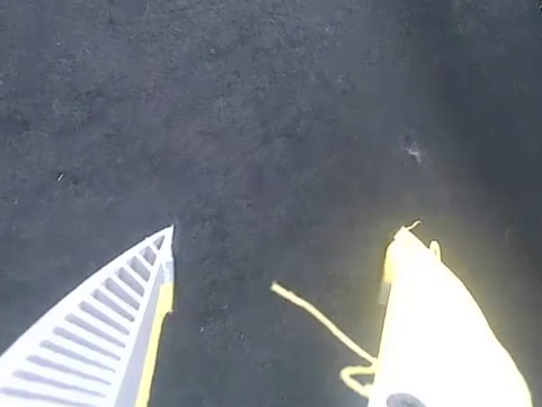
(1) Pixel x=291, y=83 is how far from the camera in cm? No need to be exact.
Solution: 27 cm
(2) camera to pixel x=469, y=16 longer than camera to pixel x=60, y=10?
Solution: yes
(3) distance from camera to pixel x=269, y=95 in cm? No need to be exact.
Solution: 26 cm
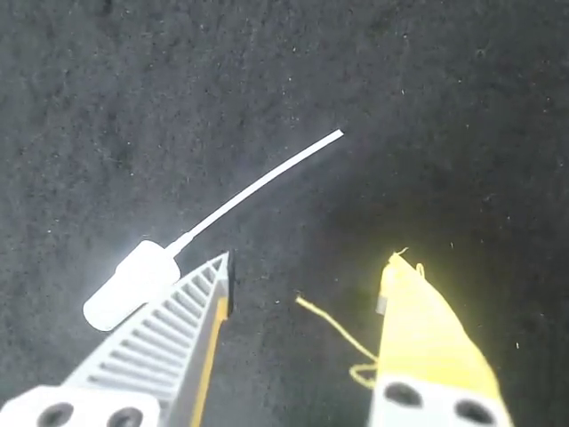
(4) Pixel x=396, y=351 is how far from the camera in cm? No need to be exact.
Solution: 9 cm
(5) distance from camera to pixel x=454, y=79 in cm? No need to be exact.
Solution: 18 cm
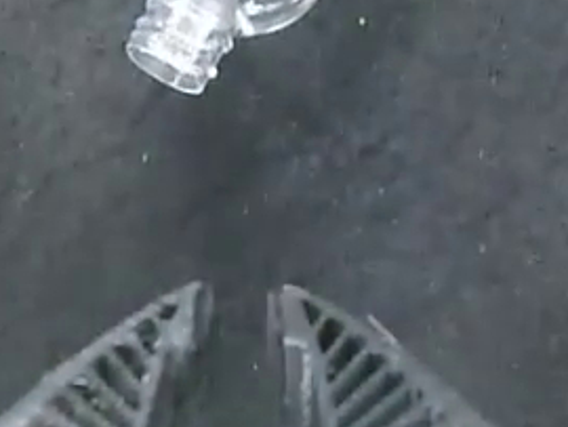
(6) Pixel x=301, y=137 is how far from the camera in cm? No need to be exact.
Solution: 21 cm
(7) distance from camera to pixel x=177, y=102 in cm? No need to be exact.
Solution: 22 cm
